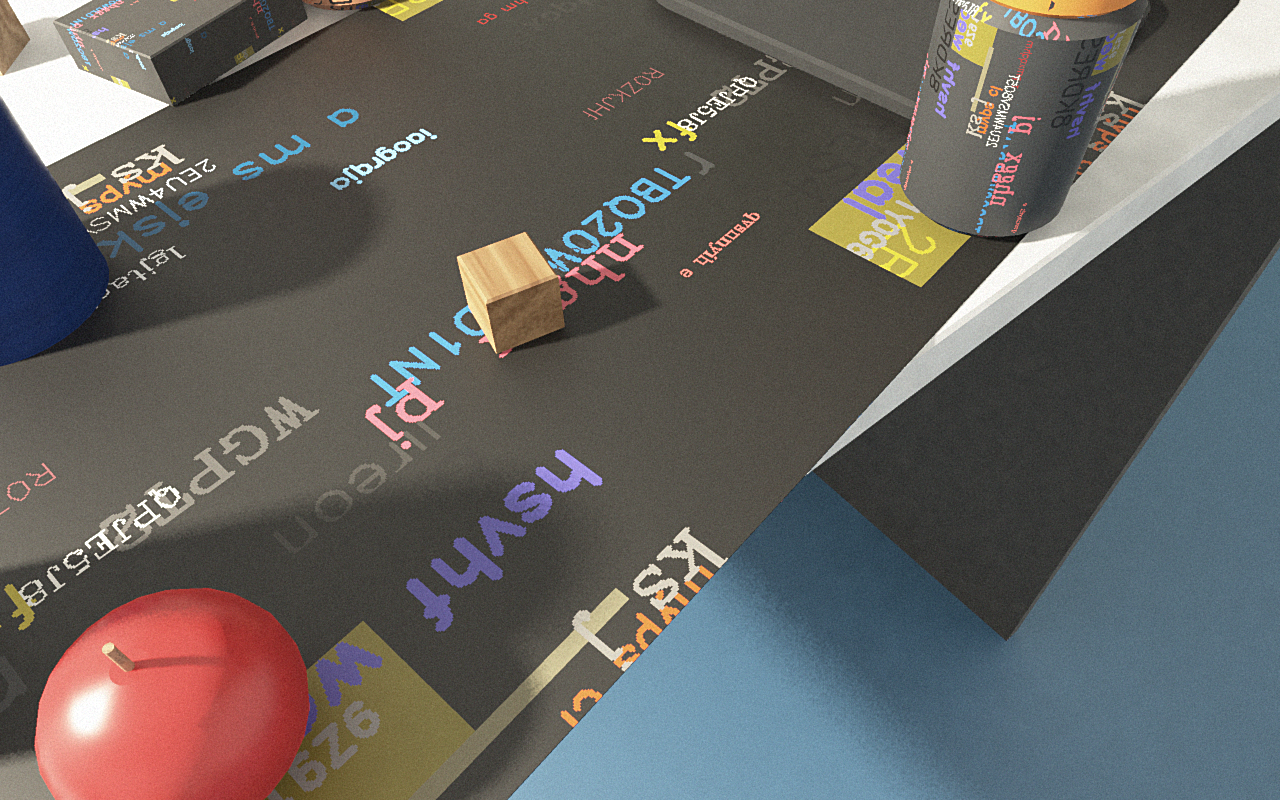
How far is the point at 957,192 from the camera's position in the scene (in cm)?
35.7

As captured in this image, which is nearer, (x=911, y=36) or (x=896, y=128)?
(x=896, y=128)

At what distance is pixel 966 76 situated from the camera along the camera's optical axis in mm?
325

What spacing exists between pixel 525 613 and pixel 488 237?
0.563ft

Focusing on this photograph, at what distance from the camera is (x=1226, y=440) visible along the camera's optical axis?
1.313m

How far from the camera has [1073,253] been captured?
1.254 ft

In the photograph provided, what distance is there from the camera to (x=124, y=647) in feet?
0.693

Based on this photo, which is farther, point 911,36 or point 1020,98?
point 911,36

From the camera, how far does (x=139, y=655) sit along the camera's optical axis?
0.688 ft

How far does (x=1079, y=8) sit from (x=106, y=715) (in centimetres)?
33.7

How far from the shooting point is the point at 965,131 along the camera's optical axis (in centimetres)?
33.8

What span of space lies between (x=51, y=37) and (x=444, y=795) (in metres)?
0.470

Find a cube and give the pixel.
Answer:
(512, 291)

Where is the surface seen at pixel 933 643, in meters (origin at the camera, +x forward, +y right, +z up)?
(1.132, 0.362, -0.300)

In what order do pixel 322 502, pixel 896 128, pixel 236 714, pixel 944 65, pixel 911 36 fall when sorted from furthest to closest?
pixel 911 36, pixel 896 128, pixel 944 65, pixel 322 502, pixel 236 714

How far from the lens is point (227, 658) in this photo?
0.215 m

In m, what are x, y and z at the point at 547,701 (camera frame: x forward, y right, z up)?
(0.258, -0.026, -0.085)

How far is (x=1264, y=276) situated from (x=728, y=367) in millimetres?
1561
